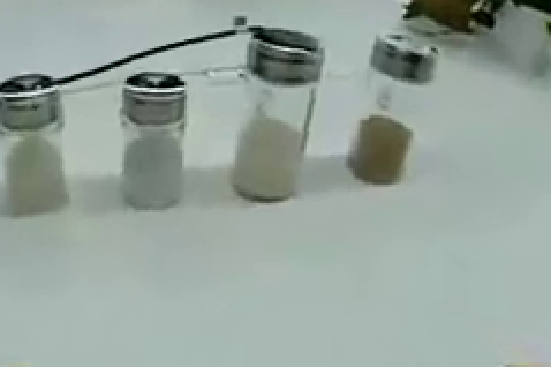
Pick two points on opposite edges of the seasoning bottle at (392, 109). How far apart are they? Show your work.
True size ≈ 12.9 cm
Opposite edges: (376, 184), (408, 40)
Apparent size = √((408 − 376)² + (184 − 40)²) = 148 px
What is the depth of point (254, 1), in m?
1.01
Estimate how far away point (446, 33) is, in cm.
105.1
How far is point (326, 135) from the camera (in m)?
0.50
